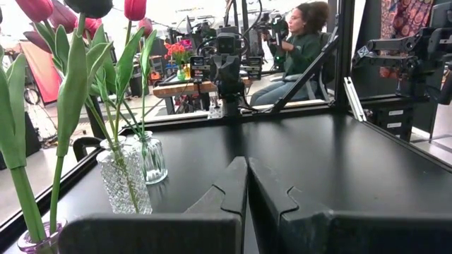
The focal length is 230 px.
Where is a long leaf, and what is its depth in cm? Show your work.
Pixel: (124, 65)
Edge pixels: (117, 96), (133, 35)
Size in pixels = √((133 - 117)² + (96 - 35)²) = 63 px
Actual size ≈ 8.1 cm
Distance = focal length × actual size / size in pixels = 230 × 8.1 / 63 = 29.6 cm
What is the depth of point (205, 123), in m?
0.764
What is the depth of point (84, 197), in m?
0.435
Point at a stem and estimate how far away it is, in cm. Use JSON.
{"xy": [60, 159], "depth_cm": 17.2}
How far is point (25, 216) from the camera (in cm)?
15.6
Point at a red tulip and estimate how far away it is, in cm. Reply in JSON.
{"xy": [37, 11], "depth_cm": 21.6}
